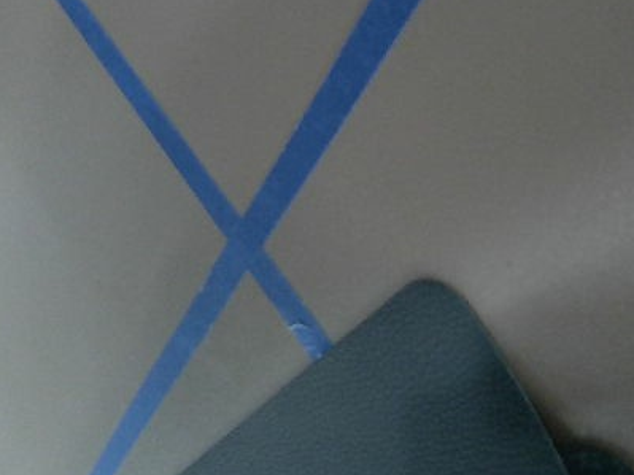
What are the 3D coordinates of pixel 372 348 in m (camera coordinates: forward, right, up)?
(0.180, 0.014, -0.027)

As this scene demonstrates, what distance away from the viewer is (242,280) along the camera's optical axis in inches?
8.25

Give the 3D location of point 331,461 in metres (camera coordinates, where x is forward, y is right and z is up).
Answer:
(0.203, 0.004, -0.060)

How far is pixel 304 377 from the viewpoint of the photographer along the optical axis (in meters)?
0.20

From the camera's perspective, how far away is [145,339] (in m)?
0.26

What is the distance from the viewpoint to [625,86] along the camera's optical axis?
0.12 meters

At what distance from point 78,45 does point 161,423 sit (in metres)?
0.13

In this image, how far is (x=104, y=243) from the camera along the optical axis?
0.26 m

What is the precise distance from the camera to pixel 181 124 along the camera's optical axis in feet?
0.68

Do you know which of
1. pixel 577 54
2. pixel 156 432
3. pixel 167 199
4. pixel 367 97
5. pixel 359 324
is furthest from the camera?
pixel 156 432

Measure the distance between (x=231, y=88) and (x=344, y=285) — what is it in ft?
0.19

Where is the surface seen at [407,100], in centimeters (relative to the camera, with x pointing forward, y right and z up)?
(15.1, 1.9, 2.9)

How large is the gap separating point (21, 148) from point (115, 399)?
0.338ft

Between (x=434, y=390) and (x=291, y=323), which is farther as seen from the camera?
(x=291, y=323)

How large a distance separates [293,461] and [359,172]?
0.09m

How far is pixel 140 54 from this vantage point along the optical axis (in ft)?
0.70

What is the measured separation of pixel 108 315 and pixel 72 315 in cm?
3.1

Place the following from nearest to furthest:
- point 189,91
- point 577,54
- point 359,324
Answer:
point 577,54
point 359,324
point 189,91

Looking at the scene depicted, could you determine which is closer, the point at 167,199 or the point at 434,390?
the point at 434,390

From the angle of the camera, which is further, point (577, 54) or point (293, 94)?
point (293, 94)

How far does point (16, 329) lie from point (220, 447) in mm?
145

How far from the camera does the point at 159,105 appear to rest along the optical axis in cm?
21.4

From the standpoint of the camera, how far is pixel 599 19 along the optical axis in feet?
0.39
